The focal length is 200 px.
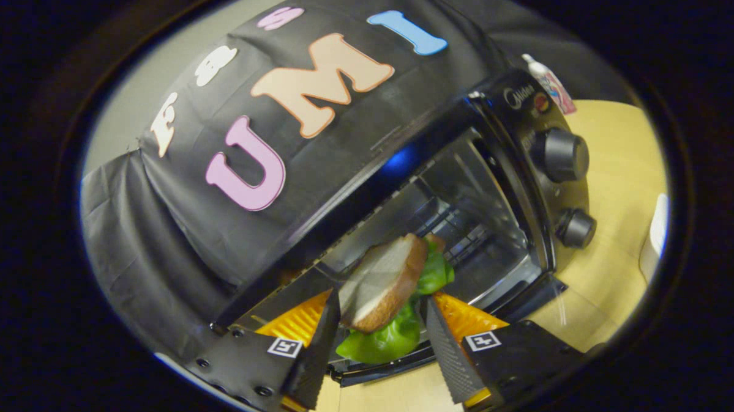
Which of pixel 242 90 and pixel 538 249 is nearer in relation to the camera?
pixel 538 249

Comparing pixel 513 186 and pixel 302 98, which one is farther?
pixel 302 98

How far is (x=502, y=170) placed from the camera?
92mm

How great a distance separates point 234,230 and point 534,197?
80.8 centimetres

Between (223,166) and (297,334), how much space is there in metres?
0.707

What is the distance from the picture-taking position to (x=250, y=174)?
1.863 ft

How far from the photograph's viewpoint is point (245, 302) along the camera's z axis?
100mm

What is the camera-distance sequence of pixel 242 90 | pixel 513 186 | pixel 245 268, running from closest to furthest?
pixel 513 186 → pixel 242 90 → pixel 245 268

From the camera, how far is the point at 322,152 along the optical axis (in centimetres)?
54.5

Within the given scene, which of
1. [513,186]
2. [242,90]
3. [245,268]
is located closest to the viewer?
[513,186]

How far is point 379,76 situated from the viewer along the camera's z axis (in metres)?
0.462

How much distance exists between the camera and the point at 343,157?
55.1 centimetres

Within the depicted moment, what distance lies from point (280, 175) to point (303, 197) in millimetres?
108

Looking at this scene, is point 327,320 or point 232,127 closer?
point 327,320

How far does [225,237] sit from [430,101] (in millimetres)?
894

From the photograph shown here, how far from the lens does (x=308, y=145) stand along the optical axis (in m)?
0.537

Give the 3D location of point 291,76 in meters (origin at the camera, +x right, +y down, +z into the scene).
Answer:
(-0.235, -0.453, 0.449)

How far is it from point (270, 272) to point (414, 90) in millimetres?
609

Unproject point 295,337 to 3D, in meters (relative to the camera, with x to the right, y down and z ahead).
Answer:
(-0.036, 0.073, 0.073)

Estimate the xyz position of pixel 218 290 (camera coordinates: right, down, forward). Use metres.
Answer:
(-0.638, 0.392, 0.594)

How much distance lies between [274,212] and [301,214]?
0.316ft

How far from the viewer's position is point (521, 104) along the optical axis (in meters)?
0.065

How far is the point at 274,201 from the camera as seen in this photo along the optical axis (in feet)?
1.963
